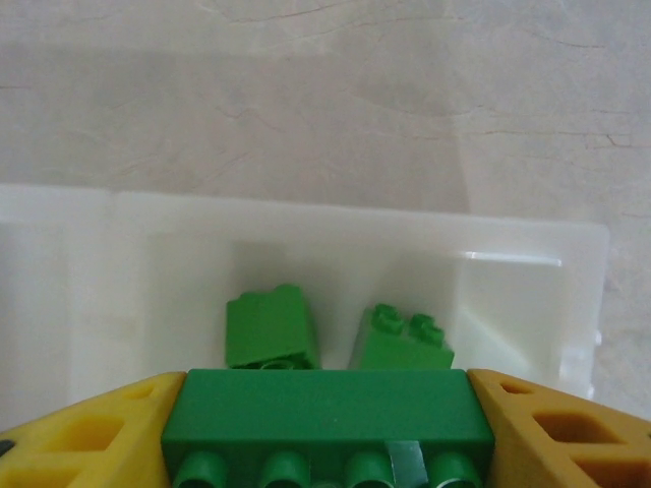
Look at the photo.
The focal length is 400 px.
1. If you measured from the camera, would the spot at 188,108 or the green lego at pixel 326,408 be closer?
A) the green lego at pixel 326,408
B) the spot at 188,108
A)
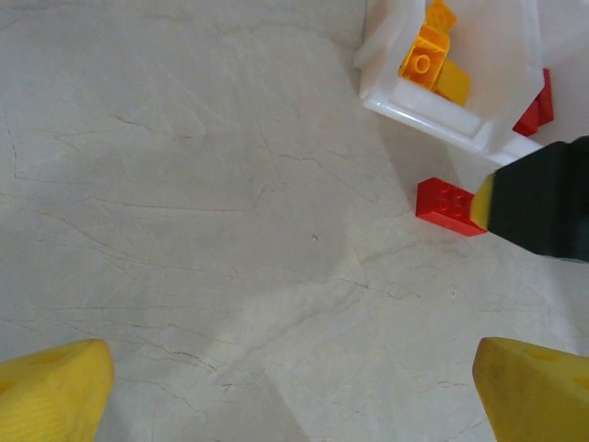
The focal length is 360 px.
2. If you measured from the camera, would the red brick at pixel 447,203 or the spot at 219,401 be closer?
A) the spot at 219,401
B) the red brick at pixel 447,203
A)
